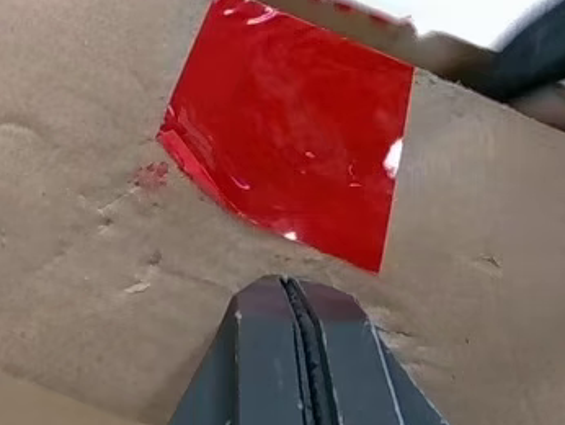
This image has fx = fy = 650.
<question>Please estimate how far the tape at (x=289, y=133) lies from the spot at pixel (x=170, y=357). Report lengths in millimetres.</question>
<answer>48mm.</answer>
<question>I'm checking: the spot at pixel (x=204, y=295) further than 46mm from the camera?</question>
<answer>Yes.</answer>
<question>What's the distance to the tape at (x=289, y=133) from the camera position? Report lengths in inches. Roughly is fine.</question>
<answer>5in.</answer>
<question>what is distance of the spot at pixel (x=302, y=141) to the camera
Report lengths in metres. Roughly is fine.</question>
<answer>0.12m.</answer>
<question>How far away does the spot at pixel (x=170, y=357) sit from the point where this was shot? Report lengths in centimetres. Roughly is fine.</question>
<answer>10cm.</answer>
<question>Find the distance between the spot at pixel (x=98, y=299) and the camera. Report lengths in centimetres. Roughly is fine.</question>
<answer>10cm.</answer>
